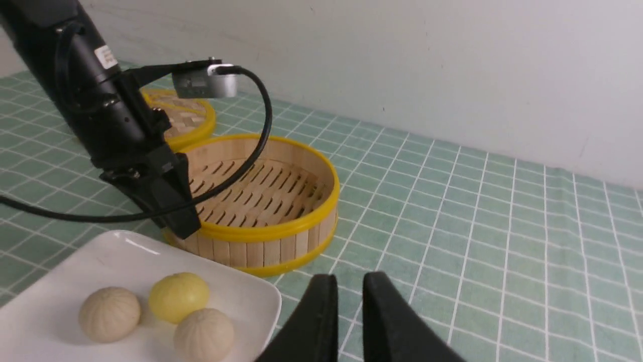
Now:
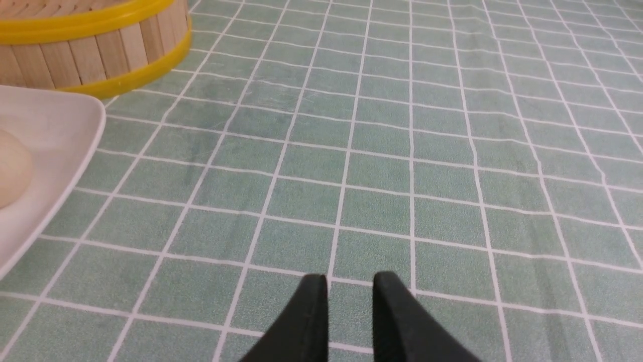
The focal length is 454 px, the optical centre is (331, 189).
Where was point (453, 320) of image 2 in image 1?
out of view
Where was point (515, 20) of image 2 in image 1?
[605, 236]
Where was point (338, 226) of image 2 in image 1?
out of view
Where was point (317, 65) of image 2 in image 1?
[427, 264]
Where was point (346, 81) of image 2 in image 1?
[449, 283]
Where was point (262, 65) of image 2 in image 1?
[385, 258]
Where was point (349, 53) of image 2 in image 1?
[454, 254]
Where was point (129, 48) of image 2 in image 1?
[298, 245]
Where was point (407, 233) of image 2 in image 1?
out of view
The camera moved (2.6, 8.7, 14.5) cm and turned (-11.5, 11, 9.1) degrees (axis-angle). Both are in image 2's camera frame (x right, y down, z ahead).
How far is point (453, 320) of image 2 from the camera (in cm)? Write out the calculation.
In image 1: out of view, so can't triangulate
Depth by eye: about 24.8 cm
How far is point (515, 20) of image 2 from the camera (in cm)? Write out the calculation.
In image 1: (605, 236)
Lens distortion: small
With the camera's turn undone = (605, 236) rotated by (11.5, -11, -9.1) degrees = (496, 111)
Disparity in y = 111 - 20 = 91 px
Pixels from centre = 111 - 189 = -78 px
Depth = (focal length * move down - pixels from centre * move ahead) / disparity = (454 * 8.7 - (-78) * 14.5) / 91 = (3949.8 - (-1131)) / 91 = 5080.8 / 91 = 55.8 cm
